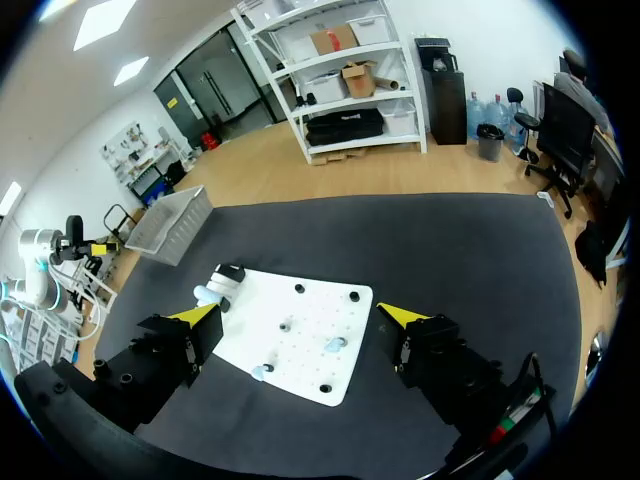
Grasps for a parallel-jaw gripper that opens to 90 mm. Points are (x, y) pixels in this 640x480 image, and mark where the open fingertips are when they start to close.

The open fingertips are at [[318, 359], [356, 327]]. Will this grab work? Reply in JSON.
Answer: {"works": false, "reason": "slips"}

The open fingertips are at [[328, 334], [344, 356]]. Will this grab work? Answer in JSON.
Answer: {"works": true}

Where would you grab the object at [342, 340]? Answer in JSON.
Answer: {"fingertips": [[329, 333], [344, 357]]}

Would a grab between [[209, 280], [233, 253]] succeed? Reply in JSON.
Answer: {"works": false, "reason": "misses"}

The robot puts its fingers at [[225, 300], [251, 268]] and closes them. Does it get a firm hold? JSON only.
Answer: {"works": false, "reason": "blocked"}

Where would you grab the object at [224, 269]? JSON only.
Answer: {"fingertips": [[218, 288], [244, 261]]}

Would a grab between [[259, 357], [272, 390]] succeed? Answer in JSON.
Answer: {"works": true}

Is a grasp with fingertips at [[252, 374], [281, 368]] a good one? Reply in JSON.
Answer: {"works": true}

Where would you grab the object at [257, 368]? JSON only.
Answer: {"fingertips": [[249, 375], [284, 371]]}

